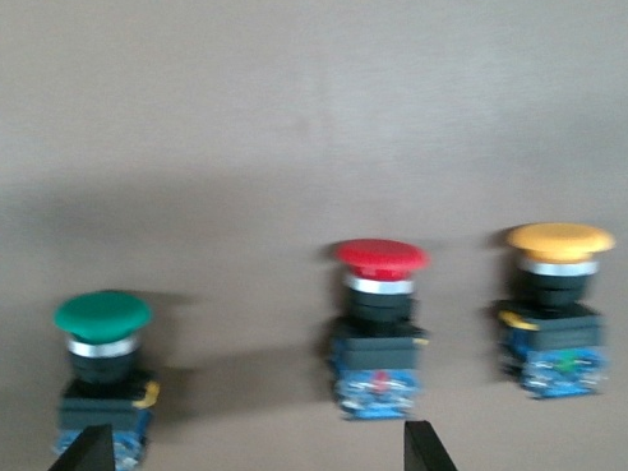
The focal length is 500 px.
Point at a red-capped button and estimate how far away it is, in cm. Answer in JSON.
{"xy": [372, 258], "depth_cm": 20.6}
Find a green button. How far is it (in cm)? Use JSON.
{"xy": [100, 318], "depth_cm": 20.4}
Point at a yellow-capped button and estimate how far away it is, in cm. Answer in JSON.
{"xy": [550, 243], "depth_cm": 21.4}
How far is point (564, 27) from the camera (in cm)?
22.2
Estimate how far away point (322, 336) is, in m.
0.239
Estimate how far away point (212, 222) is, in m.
0.225
